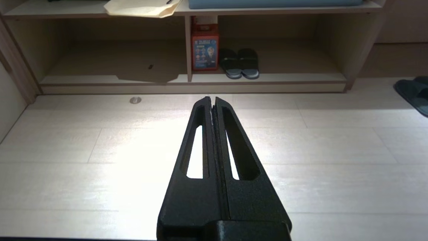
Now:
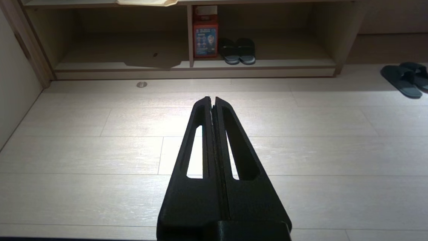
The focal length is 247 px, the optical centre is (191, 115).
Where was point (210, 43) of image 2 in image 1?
[210, 55]
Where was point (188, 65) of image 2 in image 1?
[186, 80]
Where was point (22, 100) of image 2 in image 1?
[3, 119]
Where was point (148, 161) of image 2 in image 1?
[140, 194]
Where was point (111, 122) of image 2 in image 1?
[101, 145]
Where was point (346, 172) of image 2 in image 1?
[364, 209]
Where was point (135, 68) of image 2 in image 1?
[128, 82]
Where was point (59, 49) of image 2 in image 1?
[46, 60]
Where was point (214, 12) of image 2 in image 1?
[215, 21]
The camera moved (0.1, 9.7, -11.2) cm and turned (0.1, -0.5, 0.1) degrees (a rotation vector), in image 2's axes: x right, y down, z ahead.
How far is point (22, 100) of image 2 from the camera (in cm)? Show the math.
Match in image 1: (3, 119)
Lens distortion: small
With the camera's turn undone = (3, 119) rotated by (-0.1, 0.5, -0.1) degrees = (6, 120)
Parallax in y = 120 - 100 = 20 px
Pixels from centre = 120 - 115 = 5 px
Depth = (focal length × move down - pixels from centre × move ahead) / parallax = (247 × 9.7 - 5 × (-11.2)) / 20 = (2395.9 - (-56)) / 20 = 2451.9 / 20 = 122.6 cm
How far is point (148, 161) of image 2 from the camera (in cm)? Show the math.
Match in image 1: (140, 194)
Lens distortion: small
With the camera's turn undone = (140, 194) rotated by (-0.1, 0.5, -0.1) degrees = (142, 194)
Parallax in y = 194 - 161 = 33 px
Pixels from centre = 194 - 115 = 79 px
Depth = (focal length × move down - pixels from centre × move ahead) / parallax = (247 × 9.7 - 79 × (-11.2)) / 33 = (2395.9 - (-884.8)) / 33 = 3280.7 / 33 = 99.4 cm
